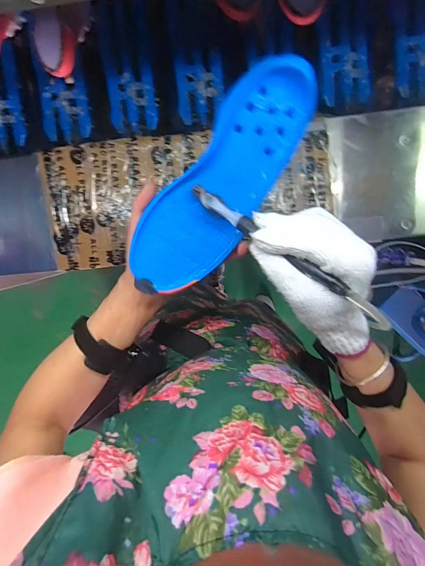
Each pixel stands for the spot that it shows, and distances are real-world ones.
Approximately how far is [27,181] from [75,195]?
0.895ft

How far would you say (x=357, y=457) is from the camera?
227mm

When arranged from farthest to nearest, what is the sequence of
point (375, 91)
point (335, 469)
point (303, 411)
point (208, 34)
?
1. point (375, 91)
2. point (208, 34)
3. point (303, 411)
4. point (335, 469)

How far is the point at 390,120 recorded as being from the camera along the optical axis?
61.0 centimetres

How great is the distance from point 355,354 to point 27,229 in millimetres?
866

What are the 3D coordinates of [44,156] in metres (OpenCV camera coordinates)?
(-0.331, -0.249, 0.632)

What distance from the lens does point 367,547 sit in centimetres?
18.0

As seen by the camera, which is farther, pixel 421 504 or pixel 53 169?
pixel 53 169

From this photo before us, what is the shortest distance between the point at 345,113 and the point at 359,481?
0.641m

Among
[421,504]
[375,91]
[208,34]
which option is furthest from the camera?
[375,91]

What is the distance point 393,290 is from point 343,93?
748 millimetres

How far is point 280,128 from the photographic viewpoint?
11.90 inches

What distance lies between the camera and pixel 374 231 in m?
0.624

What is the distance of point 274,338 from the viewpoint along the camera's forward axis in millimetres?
440

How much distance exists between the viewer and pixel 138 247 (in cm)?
32.5

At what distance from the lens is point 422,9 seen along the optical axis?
2.015 ft

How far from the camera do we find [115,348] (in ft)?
1.228

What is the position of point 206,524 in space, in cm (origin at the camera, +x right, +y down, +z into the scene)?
(-0.3, 12.8, 17.0)

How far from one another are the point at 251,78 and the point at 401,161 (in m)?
0.478

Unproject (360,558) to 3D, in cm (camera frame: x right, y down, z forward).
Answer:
(8.0, 15.0, 17.4)

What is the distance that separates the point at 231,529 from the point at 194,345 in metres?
0.269

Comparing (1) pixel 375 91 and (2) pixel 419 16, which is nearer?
(2) pixel 419 16

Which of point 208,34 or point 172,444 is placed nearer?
point 172,444
